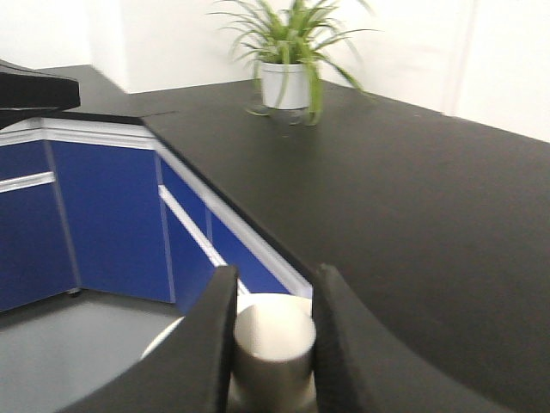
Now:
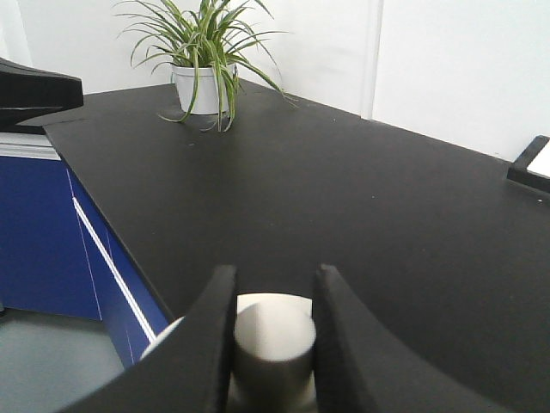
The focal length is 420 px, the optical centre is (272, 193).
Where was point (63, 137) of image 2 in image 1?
[163, 127]
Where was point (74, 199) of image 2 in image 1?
[161, 186]
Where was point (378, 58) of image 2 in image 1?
[467, 57]
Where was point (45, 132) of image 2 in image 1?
[143, 123]
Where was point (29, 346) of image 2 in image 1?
[106, 324]
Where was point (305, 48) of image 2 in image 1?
[385, 47]
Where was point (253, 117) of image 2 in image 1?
[335, 113]
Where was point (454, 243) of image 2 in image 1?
out of view
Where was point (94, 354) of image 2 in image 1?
hidden
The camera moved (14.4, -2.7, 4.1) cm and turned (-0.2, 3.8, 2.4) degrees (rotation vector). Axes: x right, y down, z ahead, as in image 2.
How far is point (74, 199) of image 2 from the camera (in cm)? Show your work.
Same point in image 1: (161, 186)
Lens distortion: small
Without the rotation = (161, 186) rotated by (0.2, -3.8, -2.4) degrees = (130, 190)
Parallax in x = 130 - 74 = 56 px
Pixels from centre = 130 - 272 = -142 px
Depth = (focal length · move right - pixels from centre · move ahead) / parallax = (420 · 14.4 - (-142) · 4.1) / 56 = (6048 - (-582.2)) / 56 = 6630.2 / 56 = 118.4 cm
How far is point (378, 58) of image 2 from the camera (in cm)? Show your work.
Same point in image 1: (467, 57)
Lens distortion: small
Without the rotation = (467, 57) rotated by (0.2, -3.8, -2.4) degrees = (429, 52)
Parallax in x = 429 - 378 = 51 px
Pixels from centre = 429 - 272 = 157 px
Depth = (focal length · move right - pixels from centre · move ahead) / parallax = (420 · 14.4 - 157 · 4.1) / 51 = (6048 - 643.7) / 51 = 5404.3 / 51 = 106.0 cm
